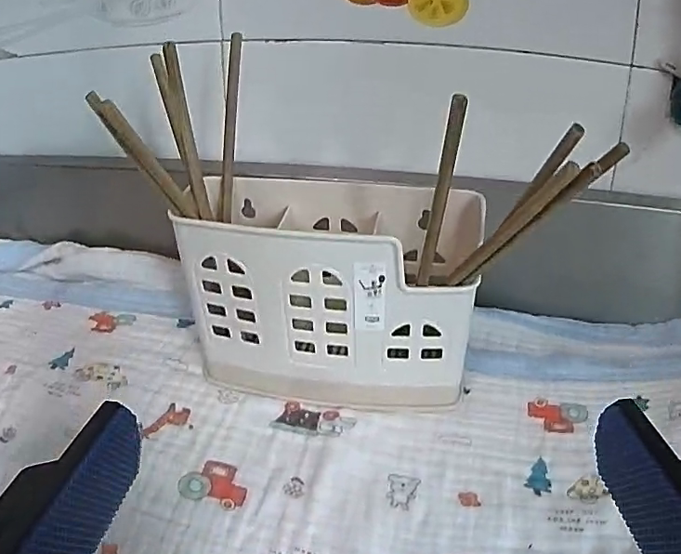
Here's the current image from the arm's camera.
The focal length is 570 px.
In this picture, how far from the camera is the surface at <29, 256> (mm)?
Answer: approx. 543 millimetres
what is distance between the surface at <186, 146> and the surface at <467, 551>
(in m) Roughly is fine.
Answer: approx. 0.29 metres
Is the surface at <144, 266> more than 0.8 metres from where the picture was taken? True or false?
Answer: false
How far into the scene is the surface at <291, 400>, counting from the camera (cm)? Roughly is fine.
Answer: approx. 41 centimetres
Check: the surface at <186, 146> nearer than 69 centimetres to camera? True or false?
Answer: true
